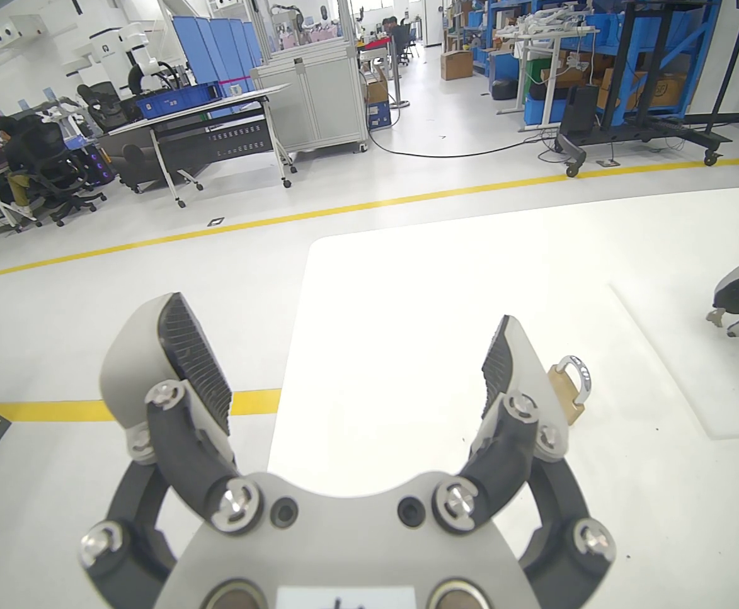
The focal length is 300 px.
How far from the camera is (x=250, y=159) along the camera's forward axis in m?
3.416

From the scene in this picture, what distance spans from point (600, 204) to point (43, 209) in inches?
210.40

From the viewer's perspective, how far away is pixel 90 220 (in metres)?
2.966

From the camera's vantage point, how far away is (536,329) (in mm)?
341

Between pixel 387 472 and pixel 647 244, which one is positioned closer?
pixel 387 472

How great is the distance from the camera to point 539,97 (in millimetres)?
2727

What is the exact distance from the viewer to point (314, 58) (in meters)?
2.540

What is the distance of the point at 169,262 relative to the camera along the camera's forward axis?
6.697ft

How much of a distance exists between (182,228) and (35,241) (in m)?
2.058

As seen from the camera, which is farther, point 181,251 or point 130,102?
point 130,102

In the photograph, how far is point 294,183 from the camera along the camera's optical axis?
2693 mm

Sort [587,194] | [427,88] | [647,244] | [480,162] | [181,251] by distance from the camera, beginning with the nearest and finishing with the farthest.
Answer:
[647,244] < [587,194] < [181,251] < [480,162] < [427,88]

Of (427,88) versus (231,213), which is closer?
(231,213)

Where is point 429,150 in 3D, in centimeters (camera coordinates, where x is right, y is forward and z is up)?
(55.2, 276.9, 142.2)

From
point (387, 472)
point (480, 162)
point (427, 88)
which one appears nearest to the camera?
point (387, 472)

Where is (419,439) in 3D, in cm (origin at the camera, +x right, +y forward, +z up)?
(4.6, 27.6, -12.3)

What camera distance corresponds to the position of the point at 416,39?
639.1 cm

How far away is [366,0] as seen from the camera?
5643mm

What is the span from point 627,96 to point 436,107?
7.133 ft

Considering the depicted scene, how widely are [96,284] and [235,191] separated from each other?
4.599 ft

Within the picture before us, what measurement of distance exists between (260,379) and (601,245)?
1205 mm

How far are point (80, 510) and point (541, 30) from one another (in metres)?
4.271

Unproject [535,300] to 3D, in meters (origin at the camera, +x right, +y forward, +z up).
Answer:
(0.203, 0.372, 0.005)
